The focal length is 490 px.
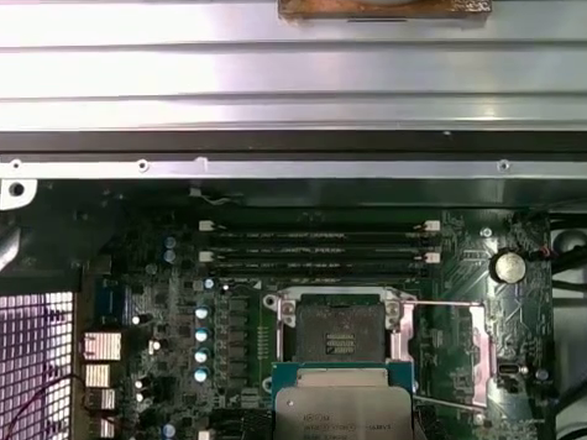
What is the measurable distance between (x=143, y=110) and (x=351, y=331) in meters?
0.22

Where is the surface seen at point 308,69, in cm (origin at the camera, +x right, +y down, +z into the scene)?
(1.1, -11.1, 36.7)

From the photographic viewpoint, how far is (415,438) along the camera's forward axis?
0.14m

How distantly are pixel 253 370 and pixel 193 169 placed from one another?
18.1 cm

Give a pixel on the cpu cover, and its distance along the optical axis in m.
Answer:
[446, 351], 0.320 m

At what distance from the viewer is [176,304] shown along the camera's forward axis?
334 millimetres

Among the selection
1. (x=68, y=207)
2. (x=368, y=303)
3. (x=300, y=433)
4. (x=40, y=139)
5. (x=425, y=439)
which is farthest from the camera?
(x=368, y=303)

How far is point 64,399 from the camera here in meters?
0.29

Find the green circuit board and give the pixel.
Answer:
(169, 309)

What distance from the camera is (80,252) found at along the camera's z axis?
0.895 feet

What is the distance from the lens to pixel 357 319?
323 mm

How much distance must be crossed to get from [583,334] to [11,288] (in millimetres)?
354

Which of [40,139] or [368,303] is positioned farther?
[368,303]

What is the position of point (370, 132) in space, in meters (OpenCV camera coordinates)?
(0.029, -0.033, 0.186)

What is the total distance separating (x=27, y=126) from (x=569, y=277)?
409 mm

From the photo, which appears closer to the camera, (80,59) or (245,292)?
(245,292)

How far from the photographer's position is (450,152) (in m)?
0.18

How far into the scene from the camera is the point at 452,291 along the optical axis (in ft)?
1.06

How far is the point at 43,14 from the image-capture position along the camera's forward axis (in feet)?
1.25
